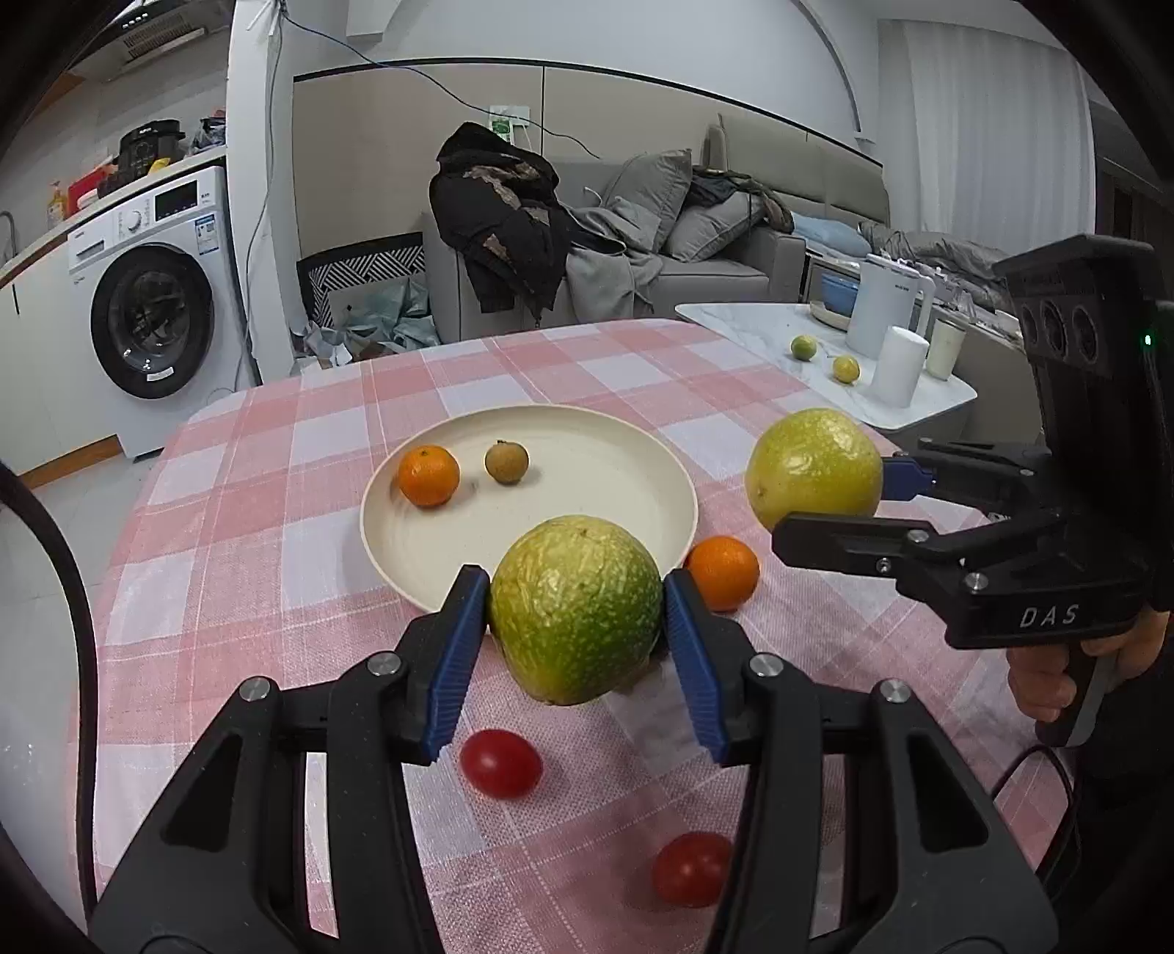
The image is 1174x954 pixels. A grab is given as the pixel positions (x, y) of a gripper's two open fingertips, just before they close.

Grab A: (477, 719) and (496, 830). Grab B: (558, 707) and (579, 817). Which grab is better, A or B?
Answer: A

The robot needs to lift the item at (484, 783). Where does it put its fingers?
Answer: [[442, 788], [563, 749]]

